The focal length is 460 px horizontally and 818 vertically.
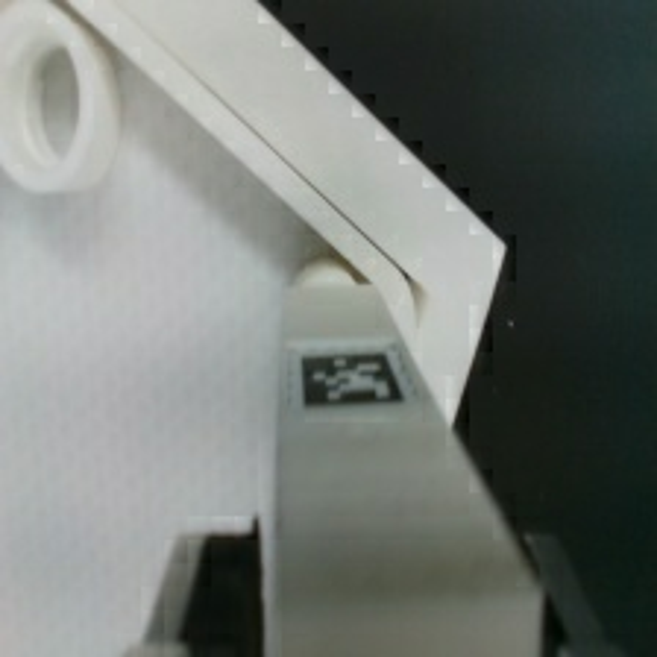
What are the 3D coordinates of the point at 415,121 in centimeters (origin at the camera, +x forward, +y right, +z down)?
(18.2, 3.2, -4.5)

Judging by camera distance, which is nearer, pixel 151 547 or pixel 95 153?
pixel 95 153

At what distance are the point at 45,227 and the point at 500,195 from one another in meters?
0.175

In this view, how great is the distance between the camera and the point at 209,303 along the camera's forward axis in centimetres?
17.9

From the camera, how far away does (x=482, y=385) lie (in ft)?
0.638

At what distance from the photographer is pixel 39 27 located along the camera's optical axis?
0.145m

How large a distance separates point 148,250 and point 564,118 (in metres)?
0.166

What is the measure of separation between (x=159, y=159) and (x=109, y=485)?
0.074 meters

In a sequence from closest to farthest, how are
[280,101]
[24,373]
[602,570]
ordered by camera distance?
[280,101]
[24,373]
[602,570]

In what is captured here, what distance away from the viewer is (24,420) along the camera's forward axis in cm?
17.7

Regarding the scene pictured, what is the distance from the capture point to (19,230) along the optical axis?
0.561ft

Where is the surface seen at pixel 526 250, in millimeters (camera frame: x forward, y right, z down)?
(191, 79, -17)

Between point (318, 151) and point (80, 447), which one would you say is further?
point (80, 447)

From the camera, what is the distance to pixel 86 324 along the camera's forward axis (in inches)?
6.93

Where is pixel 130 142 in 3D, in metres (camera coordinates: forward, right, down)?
(0.171, -0.075, -0.038)

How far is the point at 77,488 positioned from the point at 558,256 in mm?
200

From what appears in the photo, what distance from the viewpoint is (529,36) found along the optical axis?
0.183m

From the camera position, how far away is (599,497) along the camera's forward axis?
0.669ft

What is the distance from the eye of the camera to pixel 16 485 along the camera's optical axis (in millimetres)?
179

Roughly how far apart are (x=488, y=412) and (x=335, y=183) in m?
0.089

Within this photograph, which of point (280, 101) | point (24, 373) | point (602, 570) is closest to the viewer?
point (280, 101)

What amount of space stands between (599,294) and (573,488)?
0.158 ft

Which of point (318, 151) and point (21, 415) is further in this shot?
point (21, 415)
